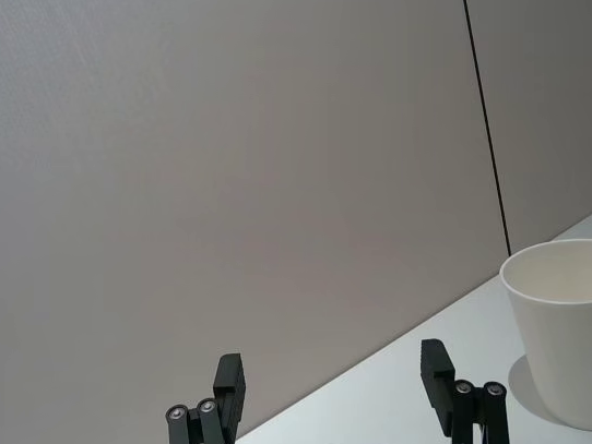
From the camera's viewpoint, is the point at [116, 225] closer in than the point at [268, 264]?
yes
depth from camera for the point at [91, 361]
Its depth is about 331mm.
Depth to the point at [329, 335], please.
Its depth is about 418mm.
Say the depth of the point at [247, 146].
It's 358mm away.
